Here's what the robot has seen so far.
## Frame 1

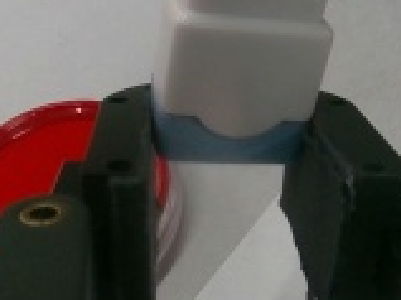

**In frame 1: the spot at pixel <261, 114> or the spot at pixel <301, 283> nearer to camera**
spot at pixel <261, 114>

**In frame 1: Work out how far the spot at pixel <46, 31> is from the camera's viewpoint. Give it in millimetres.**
253

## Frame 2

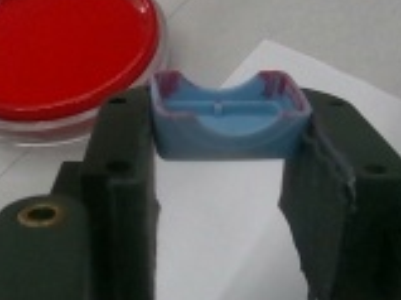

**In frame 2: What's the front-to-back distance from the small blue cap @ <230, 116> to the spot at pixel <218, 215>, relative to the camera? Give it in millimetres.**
79

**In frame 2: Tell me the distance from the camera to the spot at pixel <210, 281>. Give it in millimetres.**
148

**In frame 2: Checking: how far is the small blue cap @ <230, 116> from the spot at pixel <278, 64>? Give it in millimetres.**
122

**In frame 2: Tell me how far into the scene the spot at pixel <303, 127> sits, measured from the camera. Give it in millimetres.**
85

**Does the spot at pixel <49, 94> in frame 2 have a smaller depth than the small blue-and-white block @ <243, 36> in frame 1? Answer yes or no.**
No.

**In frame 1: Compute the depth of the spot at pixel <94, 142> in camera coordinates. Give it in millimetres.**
92

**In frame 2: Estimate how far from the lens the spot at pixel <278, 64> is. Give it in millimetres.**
199

